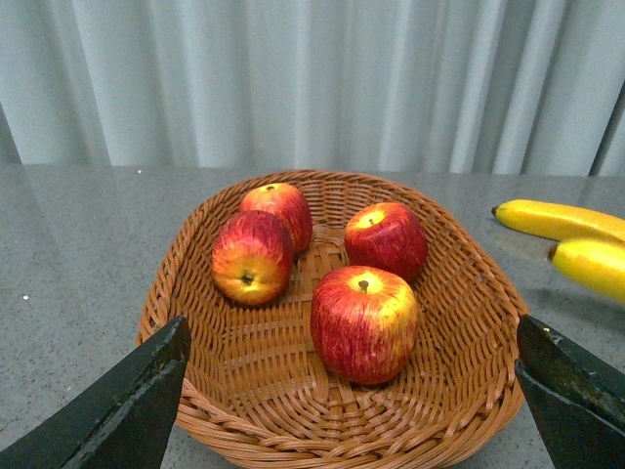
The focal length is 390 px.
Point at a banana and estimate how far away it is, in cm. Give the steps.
Position in the image: (593, 263)
Opposite edges: (585, 286), (592, 238)
Apparent span = √((592 − 585)² + (286 − 238)²) = 49 px
Actual span ≈ 4.1 cm
Depth = focal length × actual span ÷ apparent span = 390 × 4.1 ÷ 49 = 32.6 cm
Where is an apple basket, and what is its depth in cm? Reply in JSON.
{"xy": [261, 401], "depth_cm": 24.0}
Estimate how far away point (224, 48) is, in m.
0.583
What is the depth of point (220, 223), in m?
0.375
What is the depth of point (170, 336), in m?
0.088
